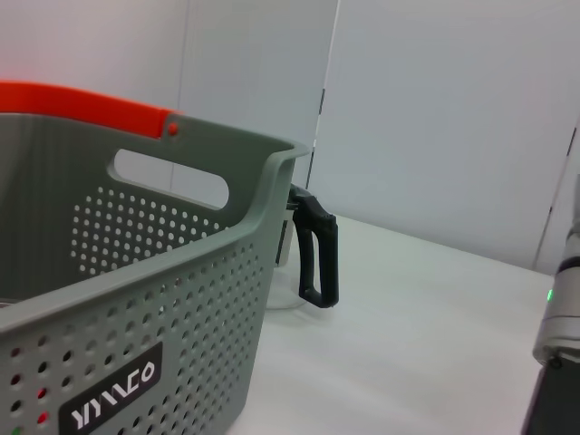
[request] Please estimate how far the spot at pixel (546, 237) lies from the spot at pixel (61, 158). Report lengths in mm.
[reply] Estimated: 702 millimetres.
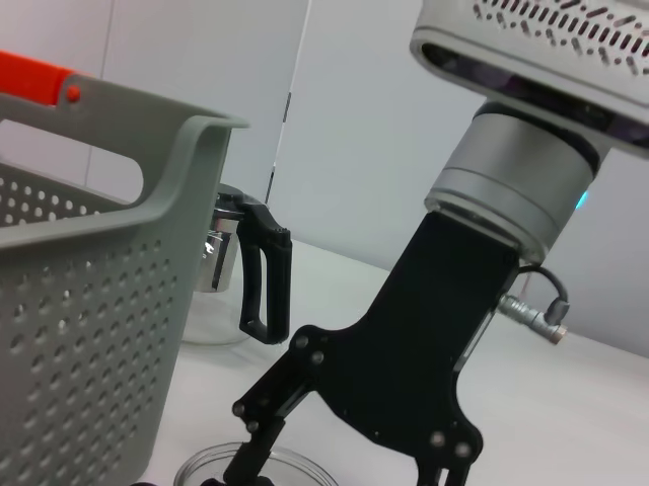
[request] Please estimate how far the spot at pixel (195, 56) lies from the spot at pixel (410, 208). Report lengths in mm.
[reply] Estimated: 357 millimetres.
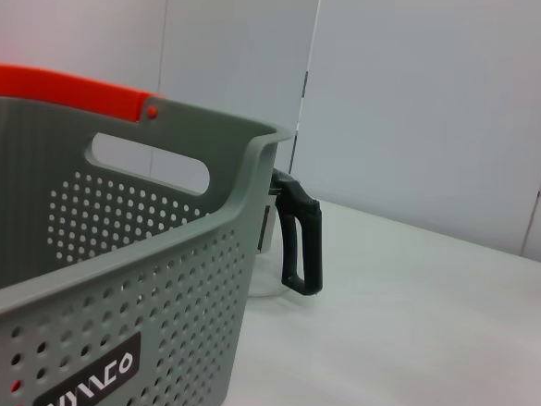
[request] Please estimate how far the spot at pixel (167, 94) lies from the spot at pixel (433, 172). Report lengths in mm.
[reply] Estimated: 451 millimetres.
